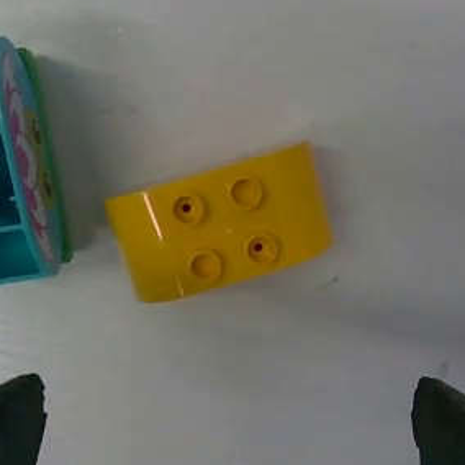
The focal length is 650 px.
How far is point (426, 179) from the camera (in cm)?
21.5
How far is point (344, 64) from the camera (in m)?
0.20
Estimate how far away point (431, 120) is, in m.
0.21
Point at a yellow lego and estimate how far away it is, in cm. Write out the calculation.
Pixel: (244, 220)
Endpoints: (123, 254), (321, 198)
Size in pixels = sqrt((321 - 123)^2 + (254 - 198)^2) = 206 px
Actual size: about 5.8 cm
Distance = focal length * actual size / size in pixels = 650 * 5.8 / 206 = 18.3 cm
